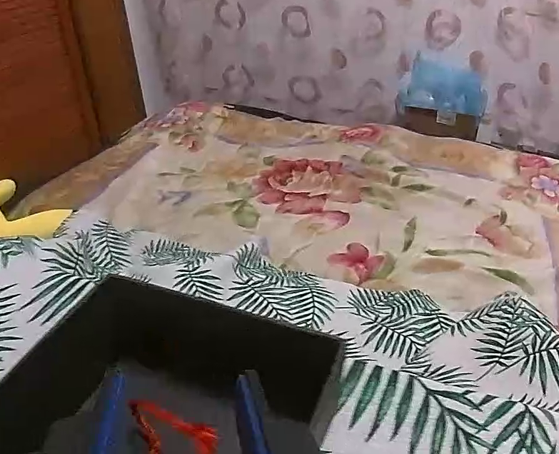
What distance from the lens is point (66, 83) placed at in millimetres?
1125

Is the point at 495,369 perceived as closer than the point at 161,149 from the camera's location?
Yes

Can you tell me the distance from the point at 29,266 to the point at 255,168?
0.835 metres

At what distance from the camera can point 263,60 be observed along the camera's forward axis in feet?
6.498

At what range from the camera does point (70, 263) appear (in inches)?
21.70

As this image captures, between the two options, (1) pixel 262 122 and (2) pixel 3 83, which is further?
(1) pixel 262 122

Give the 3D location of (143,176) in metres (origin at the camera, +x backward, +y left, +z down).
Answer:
(-1.042, 0.329, -0.128)

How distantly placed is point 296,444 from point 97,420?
4.5 centimetres

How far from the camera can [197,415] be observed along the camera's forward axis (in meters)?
0.206

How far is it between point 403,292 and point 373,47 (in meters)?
1.431

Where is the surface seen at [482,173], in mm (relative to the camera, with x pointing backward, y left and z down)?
(-1063, -539, -149)

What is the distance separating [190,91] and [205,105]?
0.853 meters

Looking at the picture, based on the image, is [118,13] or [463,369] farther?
[118,13]

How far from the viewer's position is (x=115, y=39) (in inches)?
76.82

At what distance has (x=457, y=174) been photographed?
105.8 centimetres

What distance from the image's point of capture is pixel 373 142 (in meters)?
1.207

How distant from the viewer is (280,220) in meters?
0.905
